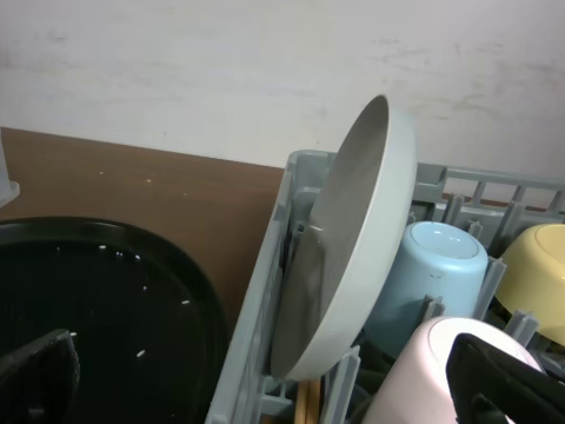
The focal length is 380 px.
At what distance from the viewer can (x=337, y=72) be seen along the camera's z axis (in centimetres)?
56.0

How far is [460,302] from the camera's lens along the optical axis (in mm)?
266

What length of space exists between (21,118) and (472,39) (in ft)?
2.528

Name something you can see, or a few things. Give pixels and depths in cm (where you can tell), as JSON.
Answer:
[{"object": "grey rack", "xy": [260, 307], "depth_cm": 20.3}, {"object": "white plate", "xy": [343, 259]}, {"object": "large round black tray", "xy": [38, 307], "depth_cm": 32.1}]

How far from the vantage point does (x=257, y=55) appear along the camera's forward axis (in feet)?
1.865

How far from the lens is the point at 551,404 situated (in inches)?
2.60

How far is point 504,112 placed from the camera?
54.7cm

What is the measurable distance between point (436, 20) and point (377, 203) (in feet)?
1.476

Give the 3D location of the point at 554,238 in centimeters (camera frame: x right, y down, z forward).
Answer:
(21.4, 2.1, 31.4)

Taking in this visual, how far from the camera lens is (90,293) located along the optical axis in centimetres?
34.1

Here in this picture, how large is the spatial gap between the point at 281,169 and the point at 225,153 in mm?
102

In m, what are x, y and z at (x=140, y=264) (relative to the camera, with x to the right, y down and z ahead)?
(-0.146, 0.054, 0.383)

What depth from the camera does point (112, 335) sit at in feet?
0.996

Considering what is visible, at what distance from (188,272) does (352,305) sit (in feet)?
0.755

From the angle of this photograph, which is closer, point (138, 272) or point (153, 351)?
point (153, 351)

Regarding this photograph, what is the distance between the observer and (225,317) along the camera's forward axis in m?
0.316

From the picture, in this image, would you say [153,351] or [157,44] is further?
[157,44]

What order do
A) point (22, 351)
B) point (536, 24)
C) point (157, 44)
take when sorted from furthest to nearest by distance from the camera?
1. point (157, 44)
2. point (536, 24)
3. point (22, 351)
